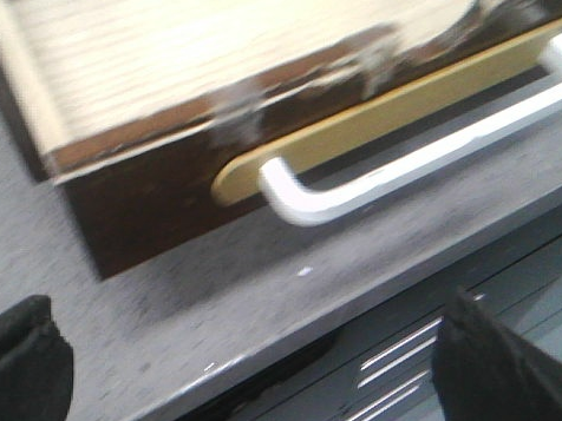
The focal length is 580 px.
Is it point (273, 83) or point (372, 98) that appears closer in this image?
point (273, 83)

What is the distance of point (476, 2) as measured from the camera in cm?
23.9

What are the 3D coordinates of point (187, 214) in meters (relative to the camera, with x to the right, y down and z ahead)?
(-0.038, 0.001, 0.233)

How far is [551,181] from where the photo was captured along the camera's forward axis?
0.41 meters

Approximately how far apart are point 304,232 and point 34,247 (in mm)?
176

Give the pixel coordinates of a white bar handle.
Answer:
(433,147)

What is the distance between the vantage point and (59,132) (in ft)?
0.66

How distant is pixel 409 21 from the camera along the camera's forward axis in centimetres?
32.1

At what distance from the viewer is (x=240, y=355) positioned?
334mm

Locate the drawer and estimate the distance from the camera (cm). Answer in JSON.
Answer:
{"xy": [150, 195], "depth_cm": 21.0}

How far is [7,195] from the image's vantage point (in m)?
0.39

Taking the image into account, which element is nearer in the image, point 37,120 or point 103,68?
point 37,120

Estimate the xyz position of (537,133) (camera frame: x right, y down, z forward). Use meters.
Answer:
(0.189, -0.057, 0.439)

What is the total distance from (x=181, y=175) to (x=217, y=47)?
12.0 centimetres

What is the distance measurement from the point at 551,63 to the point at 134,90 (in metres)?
0.20

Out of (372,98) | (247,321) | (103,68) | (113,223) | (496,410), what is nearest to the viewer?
(496,410)

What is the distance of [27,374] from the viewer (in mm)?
88

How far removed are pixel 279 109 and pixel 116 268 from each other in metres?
0.09

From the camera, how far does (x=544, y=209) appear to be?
428mm
